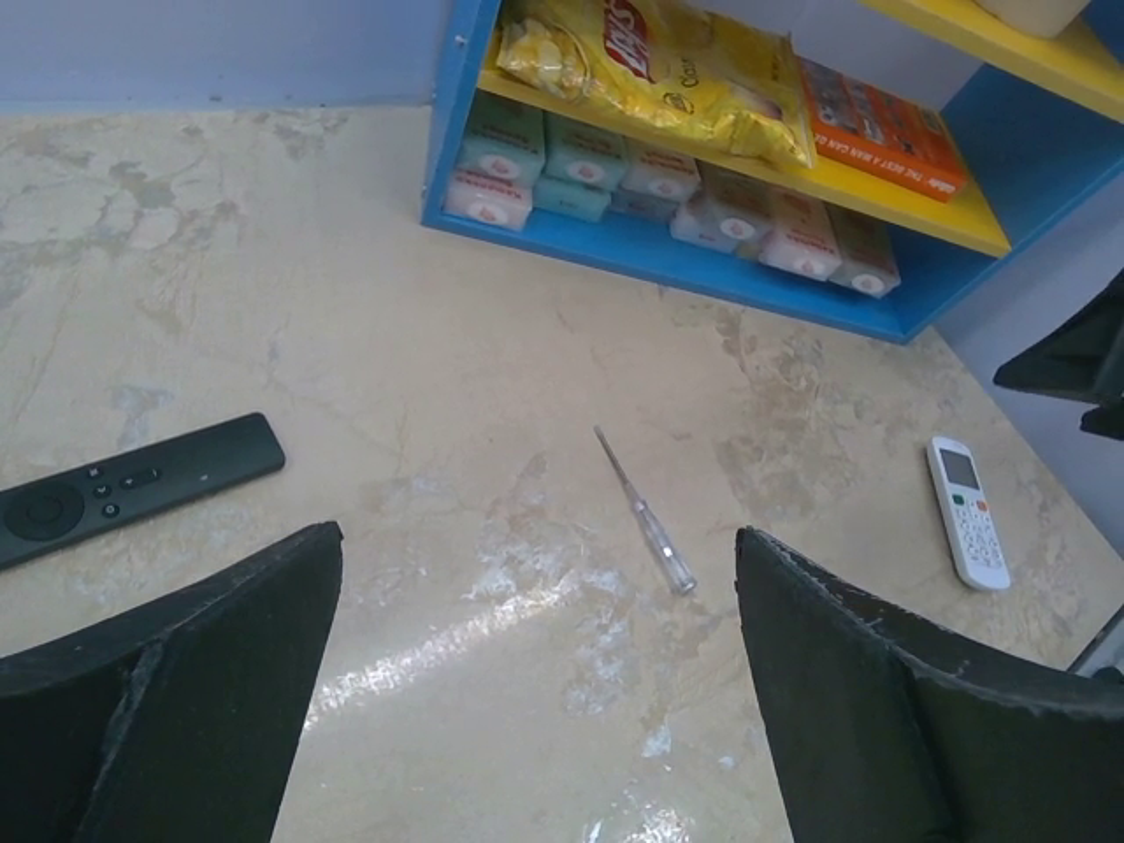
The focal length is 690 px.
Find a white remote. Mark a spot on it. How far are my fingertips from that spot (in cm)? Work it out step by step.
Where the fingertips would meet: pixel (535, 540), depth ≈ 14.8 cm
White remote: pixel (970, 525), depth ≈ 58.2 cm
Forward = object depth - fingertip depth = 58.2 - 14.8 = 43.4 cm
Right of the fingertips ≈ 34.8 cm
Down from the fingertips ≈ 6.0 cm
Straight-line distance = √(forward² + right² + down²) = √(43.4² + 34.8² + 6.0²) = 56.0 cm
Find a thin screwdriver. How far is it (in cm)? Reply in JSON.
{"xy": [680, 578], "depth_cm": 47.2}
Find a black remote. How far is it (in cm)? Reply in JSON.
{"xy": [48, 513], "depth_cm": 33.9}
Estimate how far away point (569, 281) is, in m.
0.583
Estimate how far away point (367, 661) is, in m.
0.372
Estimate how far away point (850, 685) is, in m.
0.089
